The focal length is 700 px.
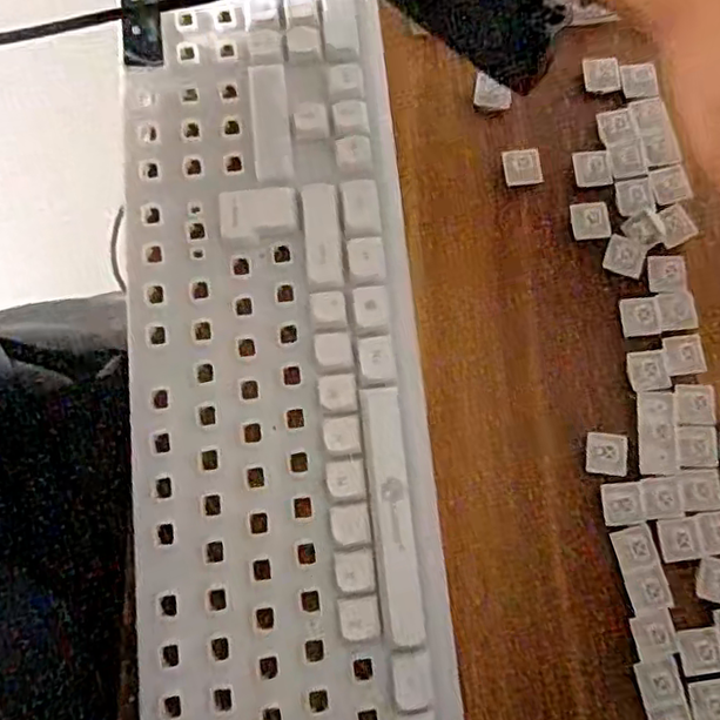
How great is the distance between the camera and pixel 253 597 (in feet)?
0.957

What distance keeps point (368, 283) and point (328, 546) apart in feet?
0.375

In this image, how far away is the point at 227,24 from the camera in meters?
0.334

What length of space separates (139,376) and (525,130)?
0.213 m

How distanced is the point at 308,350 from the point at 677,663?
201 millimetres

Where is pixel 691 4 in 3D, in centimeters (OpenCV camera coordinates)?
(10.0, -10.7, 20.1)

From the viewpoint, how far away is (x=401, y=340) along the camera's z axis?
30.9 centimetres

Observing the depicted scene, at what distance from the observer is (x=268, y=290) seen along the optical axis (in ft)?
1.030

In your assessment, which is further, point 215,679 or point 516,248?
point 516,248

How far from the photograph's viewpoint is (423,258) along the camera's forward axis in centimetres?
32.2

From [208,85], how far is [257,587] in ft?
0.751

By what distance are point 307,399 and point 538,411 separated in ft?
0.336

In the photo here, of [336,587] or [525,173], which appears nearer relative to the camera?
[336,587]

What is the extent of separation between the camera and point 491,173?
32.9cm

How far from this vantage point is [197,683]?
286 millimetres

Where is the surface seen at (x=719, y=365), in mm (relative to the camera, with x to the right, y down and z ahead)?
(161, 3, 307)

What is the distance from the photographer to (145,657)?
287 mm

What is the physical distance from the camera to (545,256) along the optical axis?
31.9 centimetres

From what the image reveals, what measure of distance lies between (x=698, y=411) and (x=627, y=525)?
0.060 meters

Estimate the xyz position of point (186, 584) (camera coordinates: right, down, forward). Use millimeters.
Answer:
(-71, 91, 292)

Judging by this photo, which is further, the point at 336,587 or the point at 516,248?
the point at 516,248
